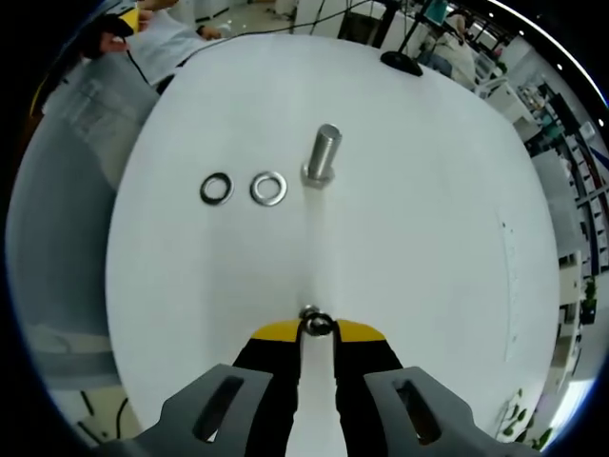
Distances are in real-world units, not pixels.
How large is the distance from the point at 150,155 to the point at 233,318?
0.707 feet

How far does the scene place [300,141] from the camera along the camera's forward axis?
206 millimetres

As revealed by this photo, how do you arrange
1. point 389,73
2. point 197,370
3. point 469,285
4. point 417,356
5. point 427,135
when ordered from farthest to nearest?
point 389,73, point 427,135, point 469,285, point 417,356, point 197,370

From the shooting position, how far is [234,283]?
16.0 cm

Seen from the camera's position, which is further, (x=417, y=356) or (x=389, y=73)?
(x=389, y=73)

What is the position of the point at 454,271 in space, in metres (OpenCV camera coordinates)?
(0.171, 0.047, 0.196)

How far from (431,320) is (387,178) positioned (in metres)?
0.166

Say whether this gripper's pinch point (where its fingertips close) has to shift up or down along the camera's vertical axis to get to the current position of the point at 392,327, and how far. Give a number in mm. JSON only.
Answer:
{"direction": "down", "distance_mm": 30}

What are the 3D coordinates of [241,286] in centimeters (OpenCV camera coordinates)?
(-6.0, 4.5, 16.0)

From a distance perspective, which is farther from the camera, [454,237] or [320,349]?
[454,237]

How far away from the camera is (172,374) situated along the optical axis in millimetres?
124

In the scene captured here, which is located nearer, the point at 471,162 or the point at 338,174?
the point at 338,174

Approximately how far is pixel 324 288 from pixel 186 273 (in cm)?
12.5

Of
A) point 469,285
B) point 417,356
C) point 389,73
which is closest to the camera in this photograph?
point 417,356

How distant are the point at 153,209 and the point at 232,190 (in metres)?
0.093

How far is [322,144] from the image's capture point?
0.461 feet

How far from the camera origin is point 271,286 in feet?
0.538

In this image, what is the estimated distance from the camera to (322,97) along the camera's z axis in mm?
233

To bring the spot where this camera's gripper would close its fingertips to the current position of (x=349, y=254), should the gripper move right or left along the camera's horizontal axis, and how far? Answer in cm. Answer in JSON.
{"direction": "right", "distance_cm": 3.0}

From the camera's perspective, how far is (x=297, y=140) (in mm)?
206

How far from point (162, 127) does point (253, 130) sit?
140 millimetres

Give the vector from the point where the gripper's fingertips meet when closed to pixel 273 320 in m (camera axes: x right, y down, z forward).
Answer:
(-0.036, 0.012, 0.031)

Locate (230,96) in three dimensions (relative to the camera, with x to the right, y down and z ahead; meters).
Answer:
(-0.111, -0.186, 0.214)

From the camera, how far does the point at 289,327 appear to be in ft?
0.324

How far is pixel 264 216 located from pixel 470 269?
25.9cm

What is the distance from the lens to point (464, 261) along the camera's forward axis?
202mm

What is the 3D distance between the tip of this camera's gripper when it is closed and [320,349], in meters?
0.050
